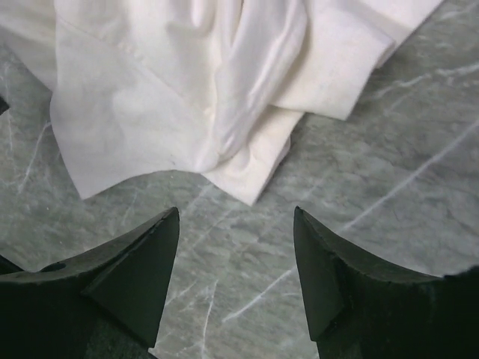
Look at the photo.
Input: So is the cloth near column 200, row 86 left of the fingers, or right of them? Tell me briefly.
Output: Hmm, left.
Input: what's the forward distance to the cloth near column 200, row 86 from the fingertips along the gripper's pointing direction
(Unit: mm) Tell me briefly.
Output: Roughly 105 millimeters ahead of the tips.
